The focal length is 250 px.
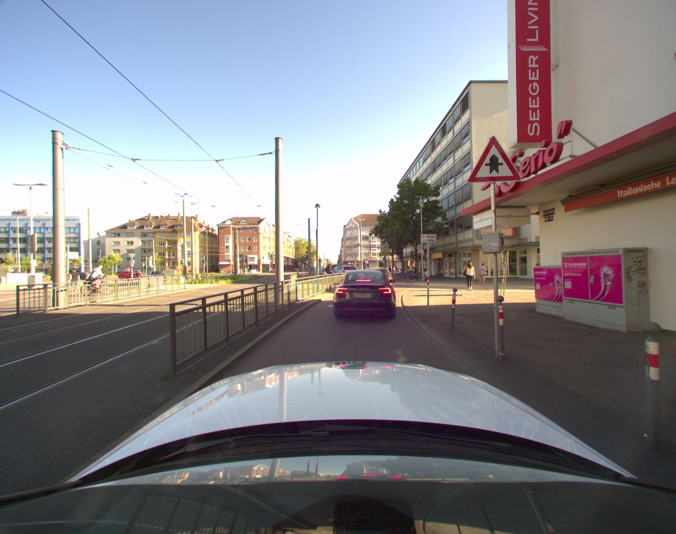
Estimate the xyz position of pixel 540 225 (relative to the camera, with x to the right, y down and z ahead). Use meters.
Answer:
(6.17, -1.21, 7.88)

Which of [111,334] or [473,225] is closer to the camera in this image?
[111,334]

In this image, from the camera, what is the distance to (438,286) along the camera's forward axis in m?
17.8

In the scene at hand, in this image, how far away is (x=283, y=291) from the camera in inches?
328

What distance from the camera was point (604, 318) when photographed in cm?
557

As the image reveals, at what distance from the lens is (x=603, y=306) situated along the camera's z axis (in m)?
5.58

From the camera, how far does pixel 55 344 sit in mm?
4919

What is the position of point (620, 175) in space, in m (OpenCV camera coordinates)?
(5.97, -1.92, 5.43)

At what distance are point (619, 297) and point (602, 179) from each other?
8.51ft

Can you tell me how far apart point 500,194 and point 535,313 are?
354cm

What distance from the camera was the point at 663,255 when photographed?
195 inches

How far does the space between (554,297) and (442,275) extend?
90.3ft

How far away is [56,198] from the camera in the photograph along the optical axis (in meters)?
9.22

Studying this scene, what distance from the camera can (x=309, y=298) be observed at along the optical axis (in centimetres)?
1119

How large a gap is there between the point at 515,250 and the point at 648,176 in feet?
91.5

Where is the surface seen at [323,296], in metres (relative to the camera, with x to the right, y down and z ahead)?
(-0.93, 1.43, 11.89)

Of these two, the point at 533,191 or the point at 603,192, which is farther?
the point at 533,191

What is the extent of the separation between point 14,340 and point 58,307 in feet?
15.6

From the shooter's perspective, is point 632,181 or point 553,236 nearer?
point 632,181

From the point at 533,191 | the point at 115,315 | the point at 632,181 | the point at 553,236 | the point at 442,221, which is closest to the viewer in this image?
the point at 632,181

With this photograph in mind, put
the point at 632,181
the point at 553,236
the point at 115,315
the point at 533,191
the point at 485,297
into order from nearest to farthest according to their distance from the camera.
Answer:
the point at 632,181
the point at 533,191
the point at 553,236
the point at 115,315
the point at 485,297

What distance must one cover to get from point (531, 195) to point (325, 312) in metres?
6.88

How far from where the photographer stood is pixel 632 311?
523cm
